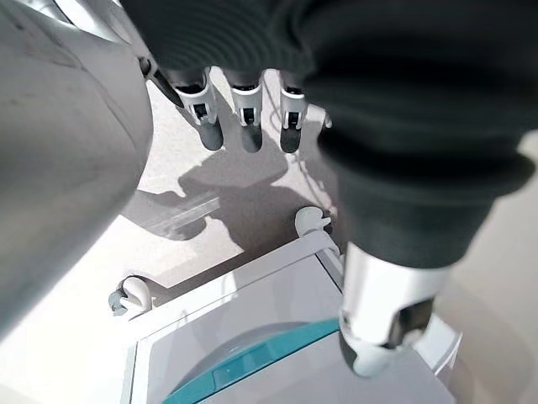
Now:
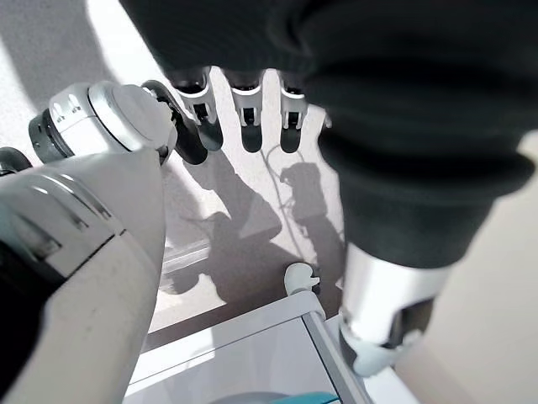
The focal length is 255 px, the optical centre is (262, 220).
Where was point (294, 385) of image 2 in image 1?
[314, 312]
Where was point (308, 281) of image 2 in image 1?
[319, 222]
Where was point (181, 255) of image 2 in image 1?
[188, 209]
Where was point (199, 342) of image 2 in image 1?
[219, 287]
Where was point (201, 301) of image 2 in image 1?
[215, 253]
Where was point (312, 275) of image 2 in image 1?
[322, 216]
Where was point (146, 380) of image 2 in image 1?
[174, 325]
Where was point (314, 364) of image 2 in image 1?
[332, 293]
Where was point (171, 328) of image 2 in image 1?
[191, 281]
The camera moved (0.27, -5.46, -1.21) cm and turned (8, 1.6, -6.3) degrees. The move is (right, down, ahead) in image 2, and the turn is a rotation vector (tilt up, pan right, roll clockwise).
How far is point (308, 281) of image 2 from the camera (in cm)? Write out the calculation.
Same point in image 1: (319, 222)
Lens distortion: small
Corrected for the turn = (319, 222) rotated by (-8, -1.6, 6.3) degrees = (310, 264)
Disparity in y = 264 - 281 = -17 px
Pixels from centre = 264 - 220 = 44 px
Depth = (focal length * move down - pixels from centre * move ahead) / disparity = (255 * (-5.46) - 44 * (-1.21)) / (-17) = (-1392.3 - (-53.24)) / (-17) = -1339.06 / (-17) = 78.8 cm
